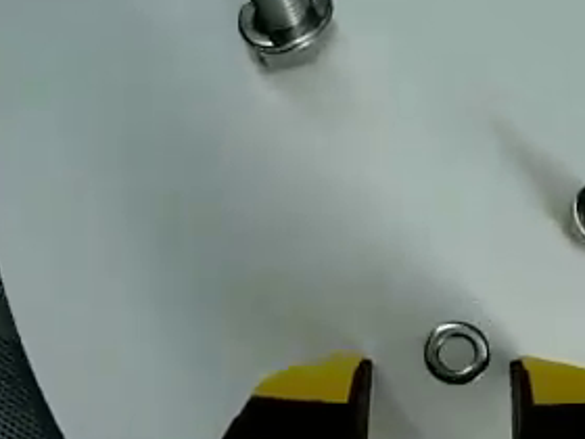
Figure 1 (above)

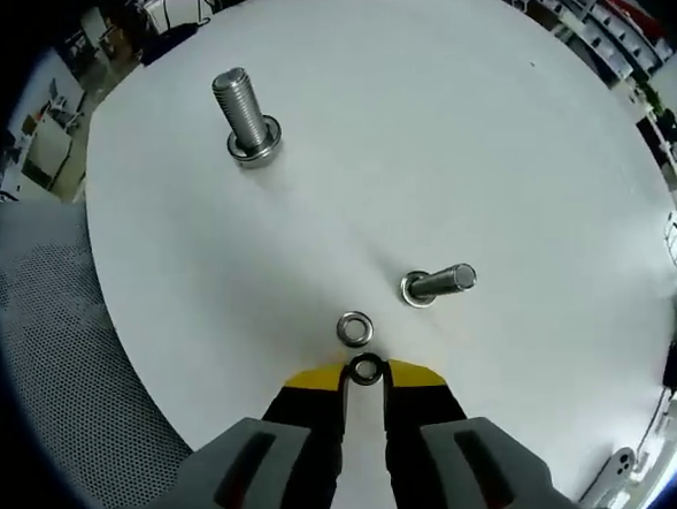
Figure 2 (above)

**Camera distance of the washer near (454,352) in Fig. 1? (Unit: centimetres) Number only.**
12.4

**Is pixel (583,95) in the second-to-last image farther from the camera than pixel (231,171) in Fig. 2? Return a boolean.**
false

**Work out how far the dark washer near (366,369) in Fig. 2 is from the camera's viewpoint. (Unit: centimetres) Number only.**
12.1

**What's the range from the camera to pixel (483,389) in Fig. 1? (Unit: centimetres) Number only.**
11.9

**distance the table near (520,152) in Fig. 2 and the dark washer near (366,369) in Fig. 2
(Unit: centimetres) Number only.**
21.1

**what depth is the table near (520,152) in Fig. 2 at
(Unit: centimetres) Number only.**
15.5

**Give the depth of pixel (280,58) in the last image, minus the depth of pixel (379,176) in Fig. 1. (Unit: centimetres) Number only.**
3.7

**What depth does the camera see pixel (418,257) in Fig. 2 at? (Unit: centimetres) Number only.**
13.6

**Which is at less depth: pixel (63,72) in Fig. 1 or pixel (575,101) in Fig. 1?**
pixel (575,101) in Fig. 1

